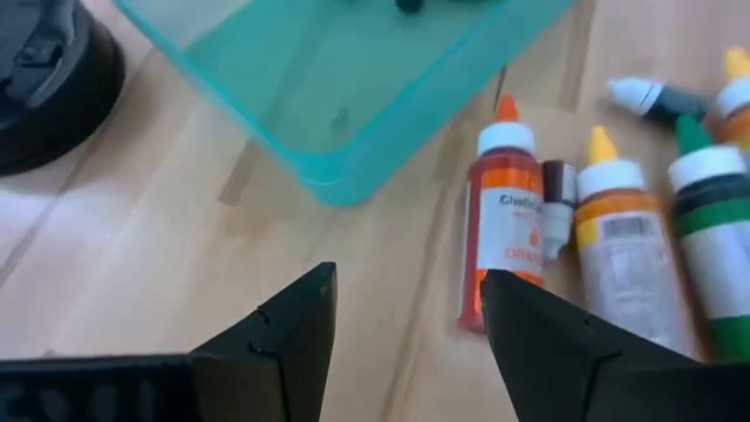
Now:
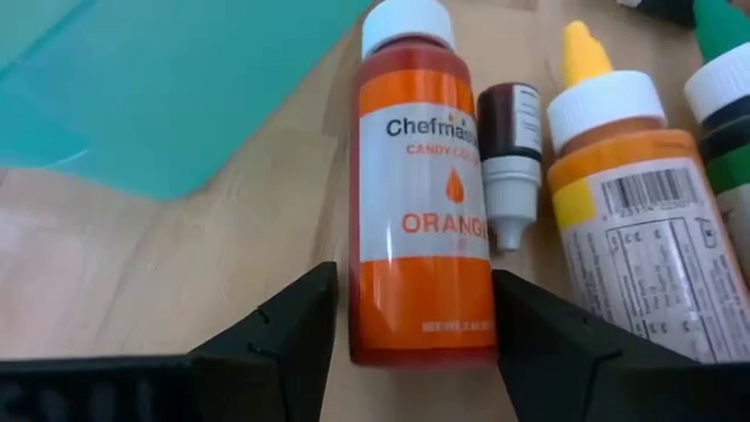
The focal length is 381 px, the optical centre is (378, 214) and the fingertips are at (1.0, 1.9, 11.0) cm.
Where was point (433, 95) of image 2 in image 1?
[519, 183]
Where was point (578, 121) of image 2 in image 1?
[593, 186]
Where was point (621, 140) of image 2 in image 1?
[617, 199]
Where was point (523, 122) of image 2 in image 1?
[565, 185]
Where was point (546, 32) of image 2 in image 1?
[583, 125]
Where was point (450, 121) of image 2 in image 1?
[528, 199]
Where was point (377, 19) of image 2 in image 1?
[489, 134]
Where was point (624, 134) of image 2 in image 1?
[618, 196]
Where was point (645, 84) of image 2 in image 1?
[634, 170]
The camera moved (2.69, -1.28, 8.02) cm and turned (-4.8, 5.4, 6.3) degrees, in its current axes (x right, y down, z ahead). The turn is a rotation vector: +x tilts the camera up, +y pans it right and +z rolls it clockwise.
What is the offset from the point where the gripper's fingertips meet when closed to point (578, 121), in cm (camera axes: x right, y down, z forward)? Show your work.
Same point in image 1: (593, 186)
Lens distortion: small, but the shift is too small to rely on once the turn is undone
Estimated depth ≈ 9.9 cm
Right of the camera = (x - centre x) · depth / focal length = (578 - 378) · 9.9 / 381 = 5.2 cm
Down from the camera = (y - centre y) · depth / focal length = (121 - 214) · 9.9 / 381 = -2.4 cm
From the fingertips = (right, down, depth) - fingertips = (5.2, -2.4, 9.9) - (1.0, 1.9, 11.0) = (4.2, -4.3, -1.1) cm
Would the fingertips close on that exact spot? no
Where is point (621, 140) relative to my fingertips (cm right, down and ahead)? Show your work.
Same point in image 1: (617, 199)
Lens distortion: small
Corrected for the turn = (617, 199) rotated by (4.8, -5.4, -6.3) degrees = (567, 145)
Shift in x = 567 - 621 = -54 px
Pixels from centre = 567 - 378 = 189 px
Depth = (focal length · move right - pixels from centre · move ahead) / shift = (381 · 2.69 - 189 · 8.02) / (-54) = (1024.89 - 1515.78) / (-54) = -490.89 / (-54) = 9.1 cm
Right of the camera = (x - centre x) · depth / focal length = (621 - 378) · 9.1 / 381 = 5.8 cm
Down from the camera = (y - centre y) · depth / focal length = (140 - 214) · 9.1 / 381 = -1.8 cm
From the fingertips = (right, down, depth) - fingertips = (5.8, -1.8, 9.1) - (1.0, 1.9, 11.0) = (4.8, -3.7, -1.9) cm
Would the fingertips close on that exact spot? no
